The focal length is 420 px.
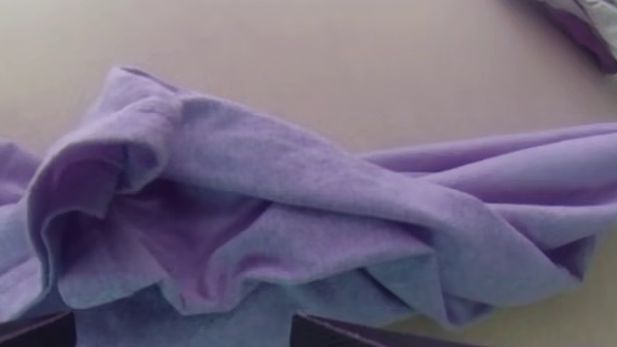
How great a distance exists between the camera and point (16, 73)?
0.202 metres

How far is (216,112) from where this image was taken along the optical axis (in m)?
0.156

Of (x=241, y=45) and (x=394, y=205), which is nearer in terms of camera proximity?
(x=394, y=205)

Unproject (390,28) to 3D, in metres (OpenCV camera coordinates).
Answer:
(0.072, -0.116, 0.326)

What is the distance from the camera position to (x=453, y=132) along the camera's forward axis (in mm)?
300

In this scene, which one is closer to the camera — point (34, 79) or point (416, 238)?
point (416, 238)

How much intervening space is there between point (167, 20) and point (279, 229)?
6.93 inches

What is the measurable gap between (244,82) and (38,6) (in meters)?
0.153

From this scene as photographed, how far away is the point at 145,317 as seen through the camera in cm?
15.0

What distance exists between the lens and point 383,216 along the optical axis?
0.163 m

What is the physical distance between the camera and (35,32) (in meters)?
0.218

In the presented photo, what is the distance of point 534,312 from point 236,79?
0.863 ft

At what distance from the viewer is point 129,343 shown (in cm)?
14.5

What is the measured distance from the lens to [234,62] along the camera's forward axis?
0.256 meters

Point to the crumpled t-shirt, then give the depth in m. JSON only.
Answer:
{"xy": [234, 211], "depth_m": 0.160}

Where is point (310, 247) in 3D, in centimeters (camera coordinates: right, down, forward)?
(0.1, 2.7, 15.3)

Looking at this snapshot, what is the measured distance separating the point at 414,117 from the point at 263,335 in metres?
0.189

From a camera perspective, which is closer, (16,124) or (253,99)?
(16,124)
